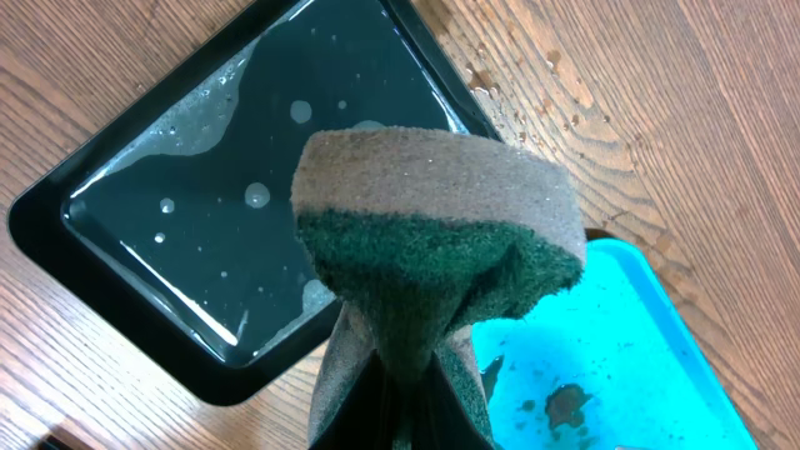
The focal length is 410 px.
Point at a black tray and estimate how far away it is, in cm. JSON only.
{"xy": [181, 260], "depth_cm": 28.5}
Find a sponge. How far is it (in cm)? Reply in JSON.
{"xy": [440, 230], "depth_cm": 6.6}
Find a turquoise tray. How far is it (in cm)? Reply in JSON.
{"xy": [601, 381], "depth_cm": 36.8}
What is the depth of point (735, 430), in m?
0.401
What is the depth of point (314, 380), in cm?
33.1
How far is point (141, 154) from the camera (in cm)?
26.2
